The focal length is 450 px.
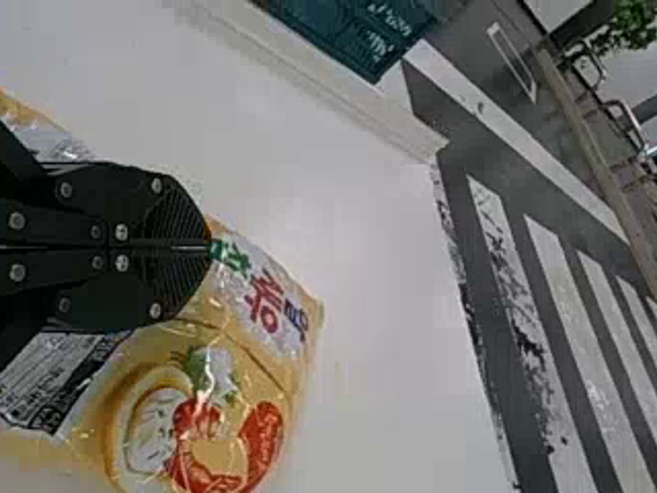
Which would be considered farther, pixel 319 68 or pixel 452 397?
pixel 319 68

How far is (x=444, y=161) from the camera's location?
2.657 meters

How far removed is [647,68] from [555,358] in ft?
30.569

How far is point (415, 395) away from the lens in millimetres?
401

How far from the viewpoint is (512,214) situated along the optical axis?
9.974 ft

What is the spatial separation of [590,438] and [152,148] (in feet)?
8.963

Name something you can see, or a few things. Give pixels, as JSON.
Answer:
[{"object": "snack bag", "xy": [216, 409]}]

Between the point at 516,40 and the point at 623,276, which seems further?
the point at 516,40

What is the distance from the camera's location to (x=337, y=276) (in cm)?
40.7

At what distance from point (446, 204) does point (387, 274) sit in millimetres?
2052

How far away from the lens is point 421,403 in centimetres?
40.1

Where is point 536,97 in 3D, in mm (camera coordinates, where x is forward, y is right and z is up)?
(5693, 2739, 1956)

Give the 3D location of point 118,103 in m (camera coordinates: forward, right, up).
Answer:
(0.333, -0.154, 0.105)

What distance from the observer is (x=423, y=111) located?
2.789 metres

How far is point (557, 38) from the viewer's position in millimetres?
8893

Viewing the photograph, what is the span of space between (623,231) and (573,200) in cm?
174.3

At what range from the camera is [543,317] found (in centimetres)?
261.0

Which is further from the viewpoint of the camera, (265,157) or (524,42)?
(524,42)
